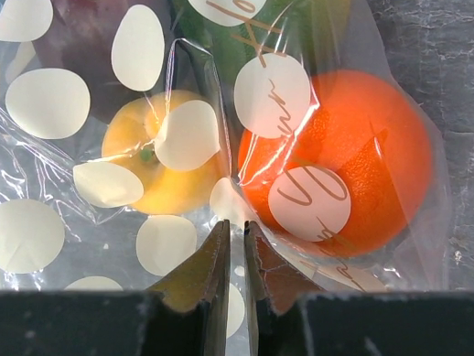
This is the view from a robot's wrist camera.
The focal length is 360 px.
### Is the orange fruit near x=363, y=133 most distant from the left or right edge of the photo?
Left

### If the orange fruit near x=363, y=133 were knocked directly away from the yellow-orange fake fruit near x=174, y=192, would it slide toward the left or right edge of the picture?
Right

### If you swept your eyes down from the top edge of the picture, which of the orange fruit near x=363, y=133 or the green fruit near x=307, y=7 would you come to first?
The green fruit

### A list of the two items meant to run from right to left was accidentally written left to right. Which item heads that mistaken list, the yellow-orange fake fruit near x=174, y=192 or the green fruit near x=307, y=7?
The yellow-orange fake fruit

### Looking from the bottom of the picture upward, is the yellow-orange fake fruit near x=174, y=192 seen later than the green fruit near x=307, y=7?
No

